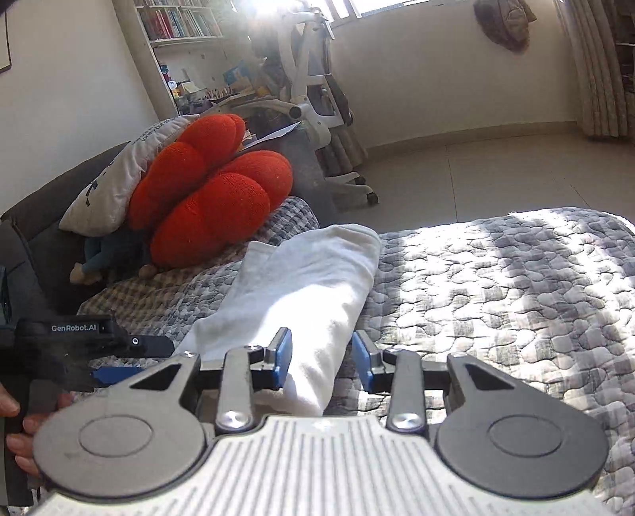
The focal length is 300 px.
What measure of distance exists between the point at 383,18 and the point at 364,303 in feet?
7.038

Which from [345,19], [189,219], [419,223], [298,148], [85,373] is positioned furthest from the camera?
[345,19]

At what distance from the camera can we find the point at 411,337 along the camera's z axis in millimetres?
224

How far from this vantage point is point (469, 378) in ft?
0.234

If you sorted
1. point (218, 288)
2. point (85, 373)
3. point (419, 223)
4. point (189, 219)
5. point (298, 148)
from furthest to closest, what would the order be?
point (419, 223) > point (298, 148) > point (189, 219) > point (218, 288) > point (85, 373)

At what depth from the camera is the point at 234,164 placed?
58.7 cm

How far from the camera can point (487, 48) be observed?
1350mm

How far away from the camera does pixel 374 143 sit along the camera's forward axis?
82.57 inches

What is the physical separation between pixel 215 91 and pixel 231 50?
0.466 m

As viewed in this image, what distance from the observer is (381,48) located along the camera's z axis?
64.29 inches

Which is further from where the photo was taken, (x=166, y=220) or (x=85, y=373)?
(x=166, y=220)

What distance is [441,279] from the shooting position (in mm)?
266

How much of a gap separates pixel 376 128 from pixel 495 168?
985 mm

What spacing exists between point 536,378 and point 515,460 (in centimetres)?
15.8

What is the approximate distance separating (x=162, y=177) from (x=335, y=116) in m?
0.975

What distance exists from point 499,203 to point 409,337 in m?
1.157

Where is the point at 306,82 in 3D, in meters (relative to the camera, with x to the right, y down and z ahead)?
(-0.059, -0.783, 1.110)

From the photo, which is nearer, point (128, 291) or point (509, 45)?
point (128, 291)

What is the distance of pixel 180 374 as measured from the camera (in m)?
0.075

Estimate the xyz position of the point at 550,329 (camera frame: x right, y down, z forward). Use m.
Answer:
(0.174, 0.050, 0.169)

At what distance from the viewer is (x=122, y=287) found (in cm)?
57.9

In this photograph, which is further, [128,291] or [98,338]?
[128,291]

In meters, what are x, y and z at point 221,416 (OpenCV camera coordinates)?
(-0.023, 0.036, 0.060)
